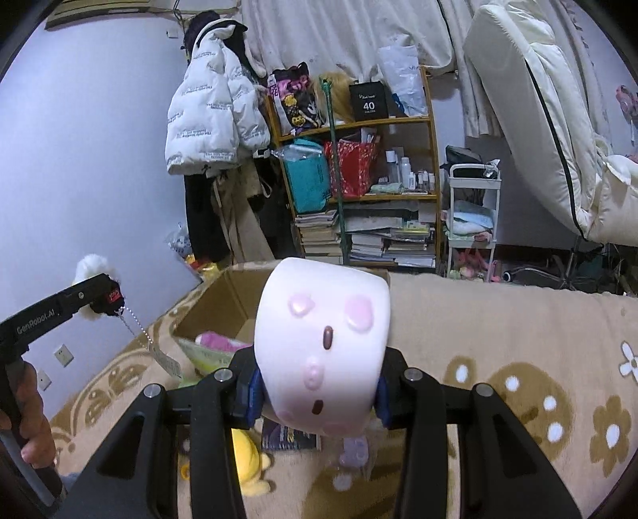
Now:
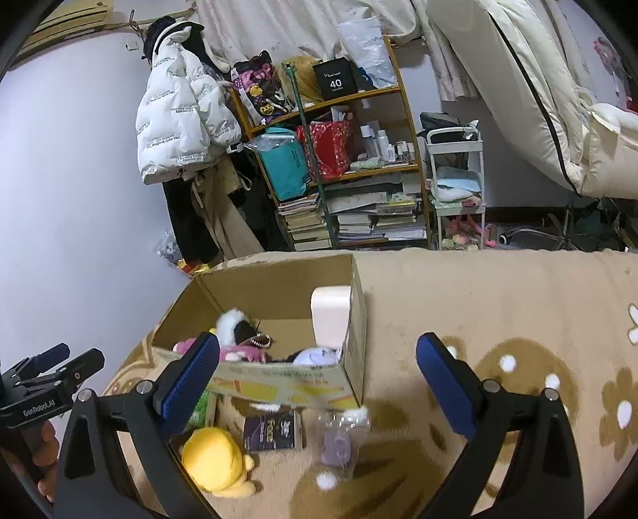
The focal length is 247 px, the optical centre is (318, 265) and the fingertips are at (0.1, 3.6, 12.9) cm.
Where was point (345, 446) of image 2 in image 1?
[364, 448]
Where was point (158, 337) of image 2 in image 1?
[181, 328]
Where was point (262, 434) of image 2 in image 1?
[283, 435]
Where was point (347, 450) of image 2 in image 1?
[365, 452]
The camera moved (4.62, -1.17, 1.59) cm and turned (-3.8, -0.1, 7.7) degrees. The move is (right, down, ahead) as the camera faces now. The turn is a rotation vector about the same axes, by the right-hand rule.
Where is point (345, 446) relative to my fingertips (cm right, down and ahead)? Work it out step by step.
In image 1: (364, 448)
Lens distortion: too large to triangulate
Depth ≈ 19.8 cm
Right of the camera ≈ 2.8 cm
Down from the camera ≈ 18.2 cm
From the fingertips = (right, down, depth) - fingertips = (2.8, 18.2, 19.8) - (0.1, 3.6, 12.9) = (2.7, 14.6, 6.9) cm
Between the fingers? no
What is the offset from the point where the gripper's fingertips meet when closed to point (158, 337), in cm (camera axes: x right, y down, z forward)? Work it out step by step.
In image 1: (181, 328)
Lens distortion: too large to triangulate
Depth ≈ 25.9 cm
Right of the camera ≈ -20.6 cm
Down from the camera ≈ 9.4 cm
From the fingertips = (right, down, depth) - fingertips = (-20.6, 9.4, 25.9) - (0.1, 3.6, 12.9) = (-20.7, 5.8, 13.0) cm
Between the fingers? no
